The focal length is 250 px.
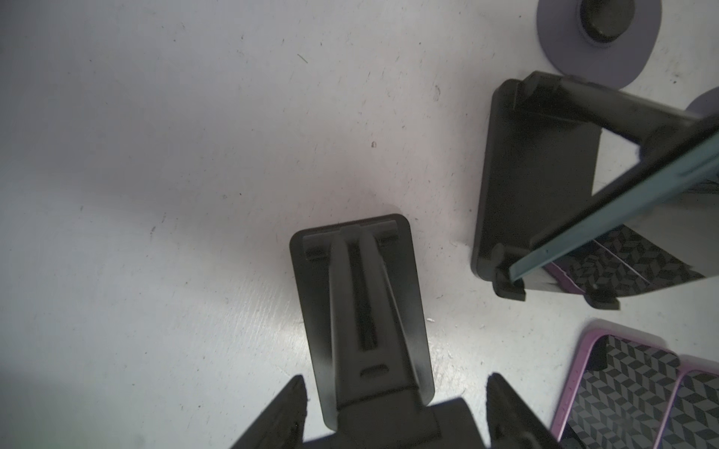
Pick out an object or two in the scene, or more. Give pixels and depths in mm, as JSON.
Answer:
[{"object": "empty stand", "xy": [358, 296], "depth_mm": 98}, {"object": "desk", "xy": [155, 155], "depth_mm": 142}]

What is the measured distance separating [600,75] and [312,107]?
0.612 ft

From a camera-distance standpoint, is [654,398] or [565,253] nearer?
[565,253]

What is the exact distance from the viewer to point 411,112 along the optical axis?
15.5 cm

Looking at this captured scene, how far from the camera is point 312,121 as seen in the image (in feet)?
0.491

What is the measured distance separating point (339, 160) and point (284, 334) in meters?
0.106

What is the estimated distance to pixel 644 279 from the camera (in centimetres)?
11.1

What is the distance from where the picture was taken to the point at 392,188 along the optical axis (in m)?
0.157

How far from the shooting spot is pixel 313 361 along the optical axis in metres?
0.151

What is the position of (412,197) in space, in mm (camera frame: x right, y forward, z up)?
(16, 159, 28)

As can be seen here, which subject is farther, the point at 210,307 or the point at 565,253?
the point at 210,307

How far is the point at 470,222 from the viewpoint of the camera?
0.163m

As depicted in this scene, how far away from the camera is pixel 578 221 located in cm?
8.7

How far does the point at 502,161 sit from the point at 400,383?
141 mm

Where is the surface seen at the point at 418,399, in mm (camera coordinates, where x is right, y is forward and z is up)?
(8, 66, -38)

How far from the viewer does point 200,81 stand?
14.2 centimetres

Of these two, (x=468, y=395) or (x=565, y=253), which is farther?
(x=468, y=395)

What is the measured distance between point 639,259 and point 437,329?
4.16 inches
